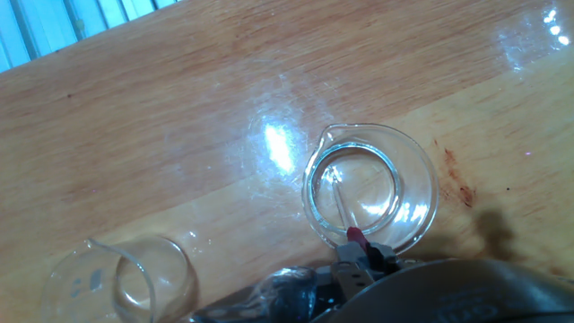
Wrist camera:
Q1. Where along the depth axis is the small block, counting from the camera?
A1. I don't see any small block in this image.

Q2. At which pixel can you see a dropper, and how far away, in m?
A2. column 345, row 209, 0.335 m

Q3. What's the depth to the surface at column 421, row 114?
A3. 0.343 m

